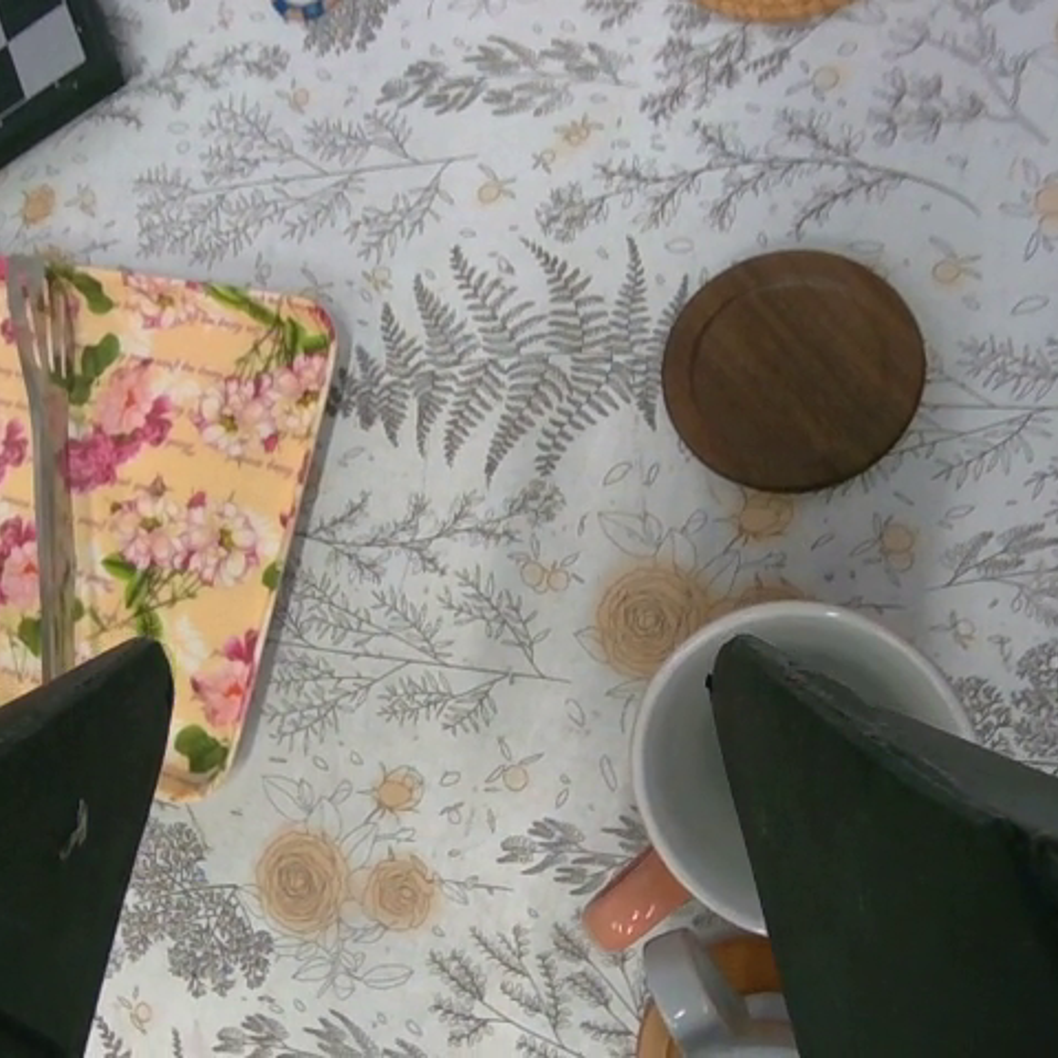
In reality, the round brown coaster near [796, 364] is 8.9 centimetres wide.
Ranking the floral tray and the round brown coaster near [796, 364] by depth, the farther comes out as the floral tray.
